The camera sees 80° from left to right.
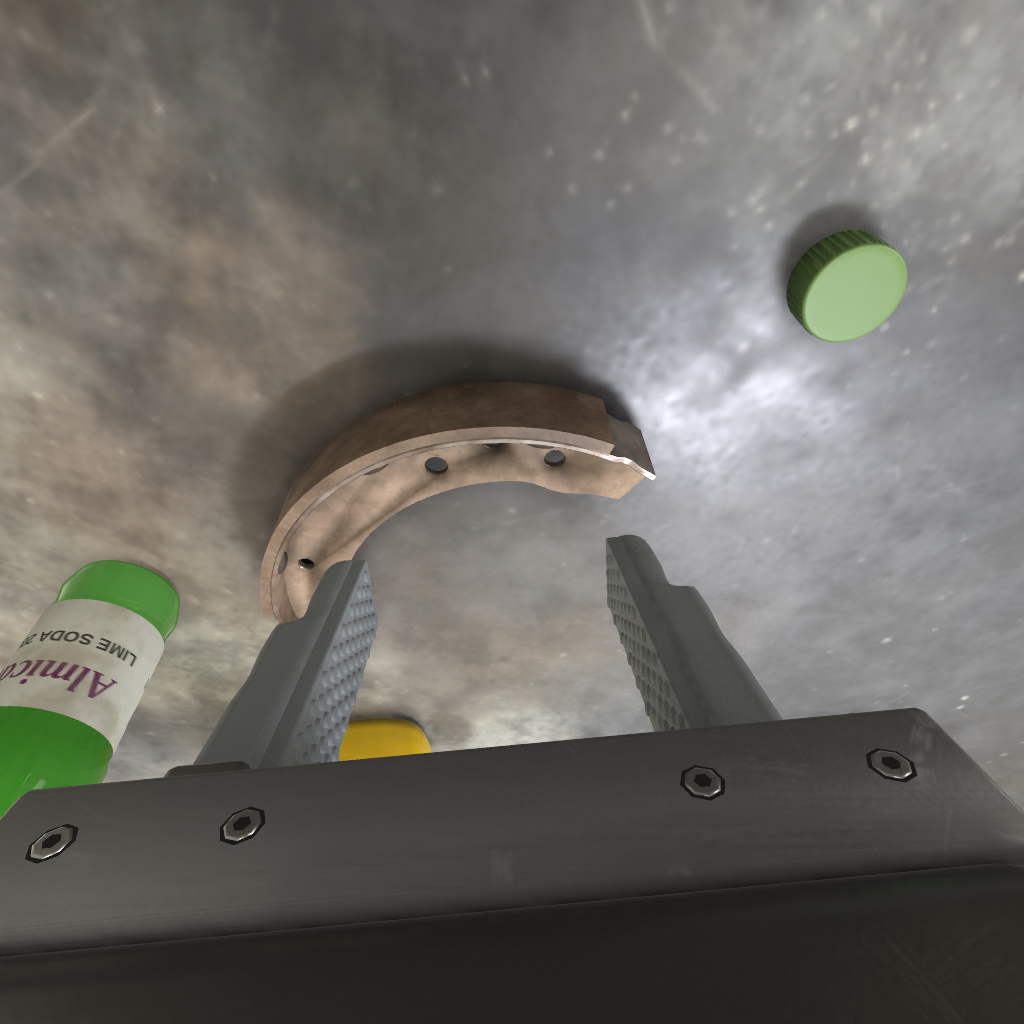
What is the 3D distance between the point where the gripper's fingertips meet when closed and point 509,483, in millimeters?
93

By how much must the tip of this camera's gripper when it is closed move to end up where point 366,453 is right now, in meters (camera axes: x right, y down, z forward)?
(-0.043, -0.038, 0.041)

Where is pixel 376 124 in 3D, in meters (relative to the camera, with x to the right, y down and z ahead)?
(-0.037, -0.106, 0.167)

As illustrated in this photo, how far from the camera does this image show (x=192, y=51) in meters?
0.155

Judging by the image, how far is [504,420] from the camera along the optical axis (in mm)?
200

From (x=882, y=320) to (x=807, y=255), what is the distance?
0.105ft

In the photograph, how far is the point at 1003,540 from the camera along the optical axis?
281 millimetres

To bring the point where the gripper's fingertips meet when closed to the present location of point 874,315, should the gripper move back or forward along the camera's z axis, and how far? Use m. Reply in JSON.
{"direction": "forward", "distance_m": 0.029}

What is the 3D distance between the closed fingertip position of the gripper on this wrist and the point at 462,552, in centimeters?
11.4

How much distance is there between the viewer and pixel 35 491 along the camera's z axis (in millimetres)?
246

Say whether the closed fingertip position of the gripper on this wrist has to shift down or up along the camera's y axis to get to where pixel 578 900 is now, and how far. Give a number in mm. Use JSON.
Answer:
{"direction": "down", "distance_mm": 18}

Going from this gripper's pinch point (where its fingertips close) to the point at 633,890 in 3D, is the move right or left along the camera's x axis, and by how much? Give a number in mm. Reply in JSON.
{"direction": "right", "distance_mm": 17}

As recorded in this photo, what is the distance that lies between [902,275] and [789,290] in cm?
3.1

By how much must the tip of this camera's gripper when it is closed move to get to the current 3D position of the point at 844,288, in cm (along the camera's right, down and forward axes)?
(10.8, -8.7, 2.3)

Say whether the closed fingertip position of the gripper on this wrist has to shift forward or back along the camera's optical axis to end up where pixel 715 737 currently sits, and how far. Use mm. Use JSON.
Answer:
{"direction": "back", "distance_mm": 90}

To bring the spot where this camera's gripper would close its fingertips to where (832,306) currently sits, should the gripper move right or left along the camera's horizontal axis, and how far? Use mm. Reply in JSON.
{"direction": "right", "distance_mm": 106}

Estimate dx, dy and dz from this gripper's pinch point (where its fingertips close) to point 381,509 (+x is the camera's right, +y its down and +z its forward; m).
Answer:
(-0.045, -0.019, 0.073)

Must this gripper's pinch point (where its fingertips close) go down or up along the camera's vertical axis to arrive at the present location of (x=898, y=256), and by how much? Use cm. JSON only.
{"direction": "up", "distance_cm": 9.4}

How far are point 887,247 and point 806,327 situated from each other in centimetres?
2.9

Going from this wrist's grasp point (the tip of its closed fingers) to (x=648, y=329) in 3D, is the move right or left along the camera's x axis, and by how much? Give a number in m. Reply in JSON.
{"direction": "right", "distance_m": 0.053}
